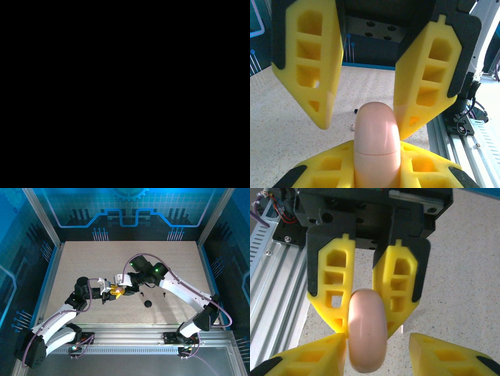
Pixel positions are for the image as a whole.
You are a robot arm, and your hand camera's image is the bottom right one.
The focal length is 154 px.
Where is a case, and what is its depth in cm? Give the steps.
Position in the image: (367, 333)
Opposite edges: (348, 331), (387, 331)
Size in the image = 387 - 348 = 39 px
Physical size ≈ 2.0 cm
Distance = focal length * physical size / size in the image = 154 * 2.0 / 39 = 7.9 cm
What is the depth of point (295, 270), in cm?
34.2
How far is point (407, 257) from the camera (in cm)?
9.1
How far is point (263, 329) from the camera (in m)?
0.30
